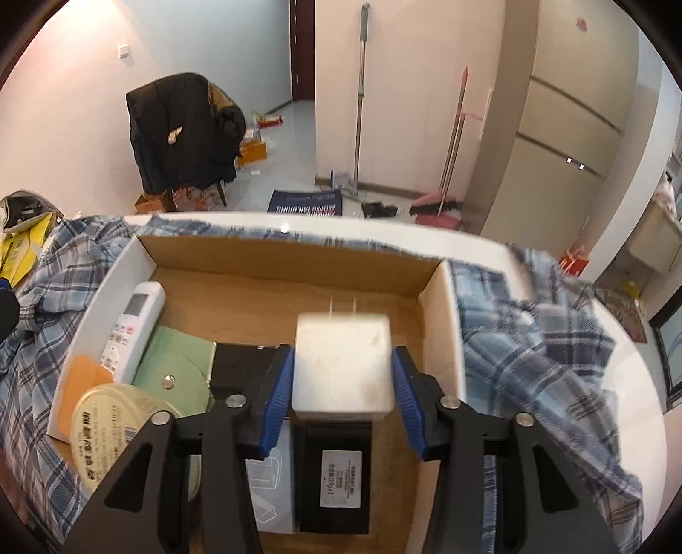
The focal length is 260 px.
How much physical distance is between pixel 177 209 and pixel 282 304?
1.766 metres

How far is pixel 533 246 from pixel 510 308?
47.50 inches

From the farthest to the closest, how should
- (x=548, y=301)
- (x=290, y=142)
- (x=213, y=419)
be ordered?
1. (x=290, y=142)
2. (x=548, y=301)
3. (x=213, y=419)

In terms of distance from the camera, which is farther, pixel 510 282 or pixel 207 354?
pixel 510 282

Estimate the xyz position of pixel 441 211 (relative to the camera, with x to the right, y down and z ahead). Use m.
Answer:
(0.560, -0.403, 1.332)

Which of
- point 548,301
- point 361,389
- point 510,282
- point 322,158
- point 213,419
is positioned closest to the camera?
point 213,419

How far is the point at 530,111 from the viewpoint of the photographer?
59.3 centimetres

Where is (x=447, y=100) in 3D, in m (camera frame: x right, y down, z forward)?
(0.547, -0.935, 1.004)

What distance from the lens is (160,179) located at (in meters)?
1.096

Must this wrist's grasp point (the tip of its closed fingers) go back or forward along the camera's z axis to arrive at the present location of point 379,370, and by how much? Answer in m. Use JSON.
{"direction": "back", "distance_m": 0.025}

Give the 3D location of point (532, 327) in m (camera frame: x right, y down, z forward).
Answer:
(0.140, 0.031, 0.151)

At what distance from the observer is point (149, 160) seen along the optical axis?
97.9 centimetres

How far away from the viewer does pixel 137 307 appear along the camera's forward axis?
15.1 centimetres

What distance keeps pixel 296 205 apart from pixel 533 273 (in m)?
1.411

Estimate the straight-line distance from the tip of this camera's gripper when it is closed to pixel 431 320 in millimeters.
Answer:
62

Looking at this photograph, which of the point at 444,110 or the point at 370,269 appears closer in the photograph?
the point at 370,269

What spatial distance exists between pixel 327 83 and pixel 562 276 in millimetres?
1427

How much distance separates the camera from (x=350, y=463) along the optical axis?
10.4 centimetres

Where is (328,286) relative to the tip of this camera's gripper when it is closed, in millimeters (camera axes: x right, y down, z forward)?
(-9, -35, 55)

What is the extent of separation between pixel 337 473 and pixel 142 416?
0.301 ft

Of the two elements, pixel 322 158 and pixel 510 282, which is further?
pixel 322 158

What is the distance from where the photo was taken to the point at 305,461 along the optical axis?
0.106 meters

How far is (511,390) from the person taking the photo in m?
0.119

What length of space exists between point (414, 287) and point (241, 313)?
120mm

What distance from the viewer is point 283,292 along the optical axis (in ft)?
0.596

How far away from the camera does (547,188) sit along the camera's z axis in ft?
2.571

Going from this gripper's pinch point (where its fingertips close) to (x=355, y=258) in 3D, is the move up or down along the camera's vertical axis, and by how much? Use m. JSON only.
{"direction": "up", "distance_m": 0.053}
